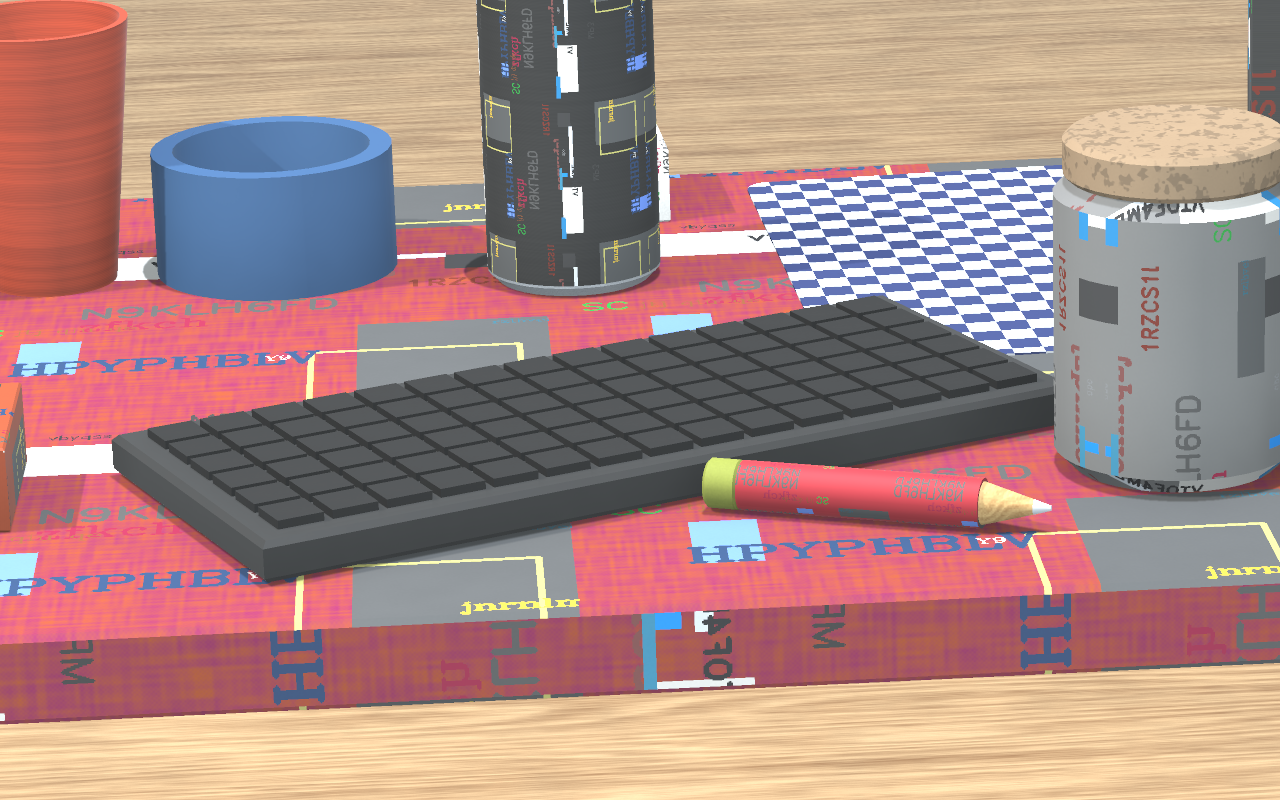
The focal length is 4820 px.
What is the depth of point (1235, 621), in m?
1.502
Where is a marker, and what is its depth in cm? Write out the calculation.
Position in the image: (861, 493)
Edge pixels: (702, 481), (1051, 508)
Apparent span = √((1051 − 702)² + (508 − 481)²) = 350 px
Real span ≈ 11.5 cm
Distance from the camera = focal length × real span / apparent span = 4820 × 11.5 / 350 = 158.4 cm
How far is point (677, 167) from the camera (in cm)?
441.8
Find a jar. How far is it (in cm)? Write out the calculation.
Position in the image: (1168, 297)
Edge pixels: (1166, 104), (1166, 491)
Apparent span = 491 − 104 = 387 px
Real span ≈ 13.1 cm
Distance from the camera = focal length × real span / apparent span = 4820 × 13.1 / 387 = 163.2 cm
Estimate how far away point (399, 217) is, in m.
1.927
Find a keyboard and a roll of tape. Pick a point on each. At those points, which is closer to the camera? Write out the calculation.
Keyboard: at (576, 433), depth ≈ 160.0 cm
Roll of tape: at (274, 208), depth ≈ 181.0 cm
Comparison: 160.0 < 181.0
Answer: keyboard
